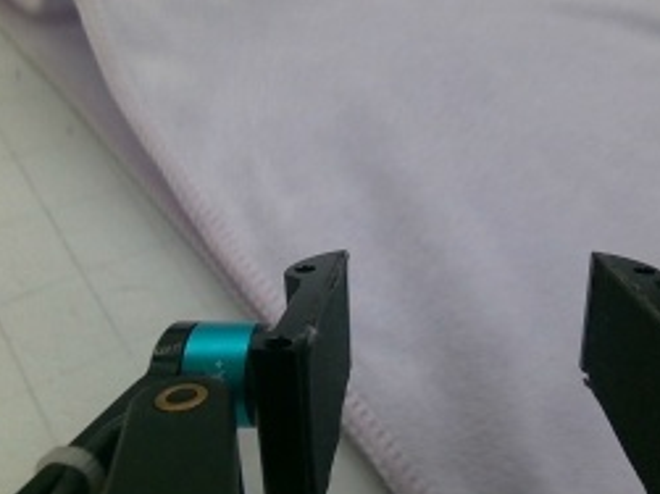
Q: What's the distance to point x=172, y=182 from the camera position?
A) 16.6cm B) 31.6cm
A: A)
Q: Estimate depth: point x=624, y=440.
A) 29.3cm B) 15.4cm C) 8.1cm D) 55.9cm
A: C)
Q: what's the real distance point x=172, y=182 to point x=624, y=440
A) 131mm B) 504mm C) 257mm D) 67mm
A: A)
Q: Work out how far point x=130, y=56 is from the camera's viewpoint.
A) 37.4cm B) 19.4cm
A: B)
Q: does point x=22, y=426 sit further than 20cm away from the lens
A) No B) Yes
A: A)
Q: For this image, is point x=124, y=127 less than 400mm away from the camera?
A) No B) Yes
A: B)
